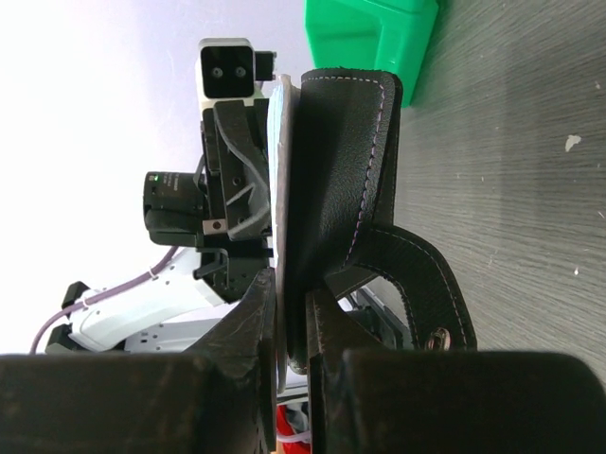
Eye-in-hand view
Is distance camera to the black leather located at (337, 161) smaller than 7in? (Y/N)
Y.
Measured from the camera, is pixel (503, 213) farther than pixel (576, 39)? (Y/N)
Y.
Please tell me the depth of pixel (555, 368) as seen from the camera.
About 1.3in.
Looking at this photo, would you say pixel (507, 322) is nearer to the camera than pixel (11, 140)? (Y/N)
Y.
How much distance separates the camera from pixel (44, 110)?
Its depth is about 30.0in.
At what distance from the camera does pixel (451, 47) appear?
Roughly 11.8in.
